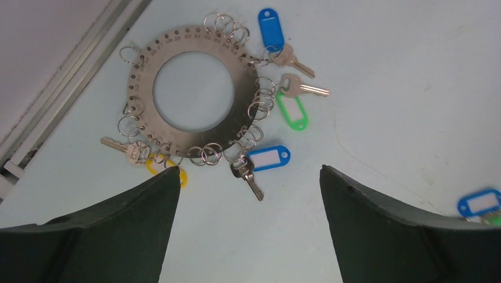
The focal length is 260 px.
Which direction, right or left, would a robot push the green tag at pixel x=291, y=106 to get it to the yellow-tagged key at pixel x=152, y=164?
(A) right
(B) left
B
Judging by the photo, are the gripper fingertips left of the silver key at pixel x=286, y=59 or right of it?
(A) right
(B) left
B
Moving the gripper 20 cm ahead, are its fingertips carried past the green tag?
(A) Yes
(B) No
A
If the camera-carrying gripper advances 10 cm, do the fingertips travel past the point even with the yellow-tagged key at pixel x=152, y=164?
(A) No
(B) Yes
B
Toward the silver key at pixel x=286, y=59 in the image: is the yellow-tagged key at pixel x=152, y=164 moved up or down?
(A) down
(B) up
B
